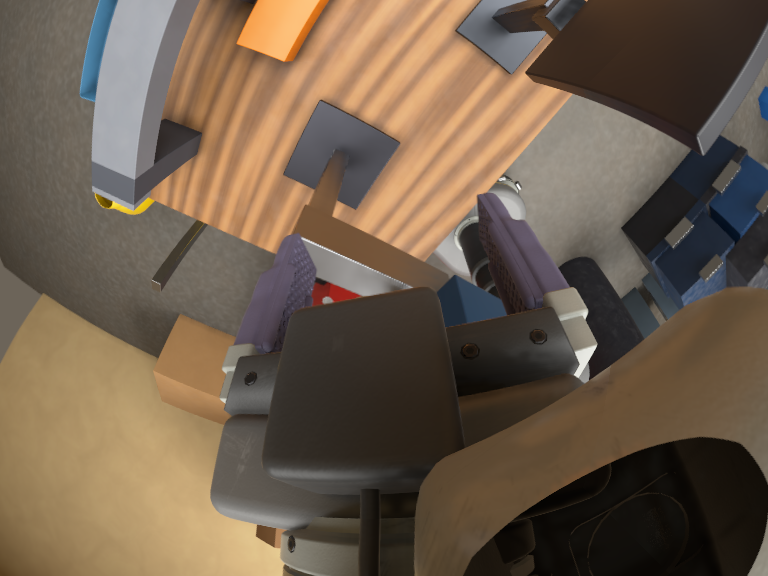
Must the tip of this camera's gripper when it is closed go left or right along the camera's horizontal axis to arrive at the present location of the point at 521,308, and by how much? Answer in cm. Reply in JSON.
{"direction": "right", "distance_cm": 4.8}

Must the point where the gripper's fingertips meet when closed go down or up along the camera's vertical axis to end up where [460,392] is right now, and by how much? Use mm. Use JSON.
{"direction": "down", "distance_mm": 52}

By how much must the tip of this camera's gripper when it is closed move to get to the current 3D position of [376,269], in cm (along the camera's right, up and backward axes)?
(-1.1, -1.1, -14.1)

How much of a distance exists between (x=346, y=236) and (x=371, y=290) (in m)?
0.06

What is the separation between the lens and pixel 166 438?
208.2cm

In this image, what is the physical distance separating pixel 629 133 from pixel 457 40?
1427mm

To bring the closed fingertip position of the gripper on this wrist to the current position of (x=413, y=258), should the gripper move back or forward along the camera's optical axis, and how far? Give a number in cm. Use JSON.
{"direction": "forward", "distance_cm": 19.7}

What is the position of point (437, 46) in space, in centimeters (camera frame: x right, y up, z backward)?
(8.6, 38.6, -35.5)

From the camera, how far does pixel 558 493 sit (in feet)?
0.13

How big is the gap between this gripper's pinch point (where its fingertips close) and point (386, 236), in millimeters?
473

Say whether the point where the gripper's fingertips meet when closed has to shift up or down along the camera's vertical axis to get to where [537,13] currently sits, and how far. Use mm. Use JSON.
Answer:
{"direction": "up", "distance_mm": 272}

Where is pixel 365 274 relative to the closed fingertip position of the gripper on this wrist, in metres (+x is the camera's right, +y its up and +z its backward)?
(-0.022, -0.016, -0.142)

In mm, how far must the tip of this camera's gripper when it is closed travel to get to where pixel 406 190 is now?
424

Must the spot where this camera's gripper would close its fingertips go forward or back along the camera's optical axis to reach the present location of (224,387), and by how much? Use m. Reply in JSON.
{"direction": "back", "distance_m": 0.067}

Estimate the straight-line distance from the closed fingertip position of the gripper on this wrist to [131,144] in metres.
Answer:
0.38

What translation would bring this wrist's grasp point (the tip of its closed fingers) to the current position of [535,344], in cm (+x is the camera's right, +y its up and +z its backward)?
(3.3, -4.3, 9.2)

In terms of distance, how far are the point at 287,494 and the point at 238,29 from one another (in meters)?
0.58

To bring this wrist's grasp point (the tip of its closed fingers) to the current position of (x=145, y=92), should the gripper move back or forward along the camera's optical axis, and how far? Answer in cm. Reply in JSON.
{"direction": "forward", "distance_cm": 5.4}

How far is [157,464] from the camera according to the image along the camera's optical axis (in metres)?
1.86

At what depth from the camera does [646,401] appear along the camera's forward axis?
0.01 metres
